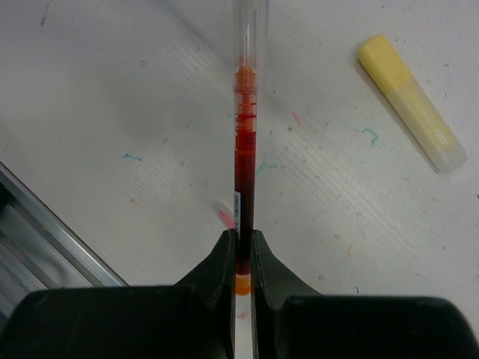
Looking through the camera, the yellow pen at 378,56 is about 0.218 m away.
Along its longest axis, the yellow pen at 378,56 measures 0.117 m.
